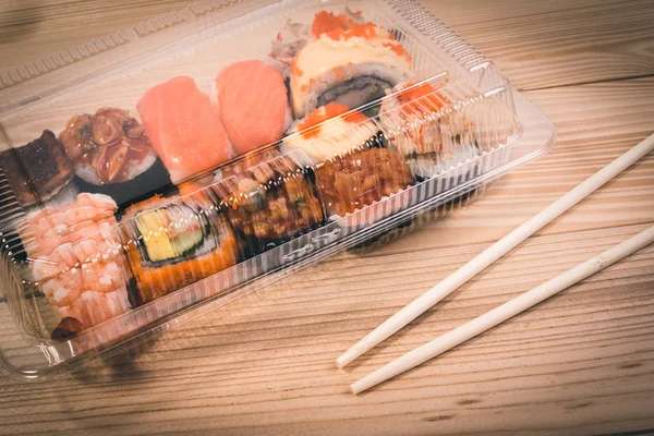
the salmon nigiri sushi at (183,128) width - 3.3 cm
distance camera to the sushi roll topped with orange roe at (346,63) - 52.6 cm
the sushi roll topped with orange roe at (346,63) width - 4.8 cm
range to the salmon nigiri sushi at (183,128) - 51.3 cm
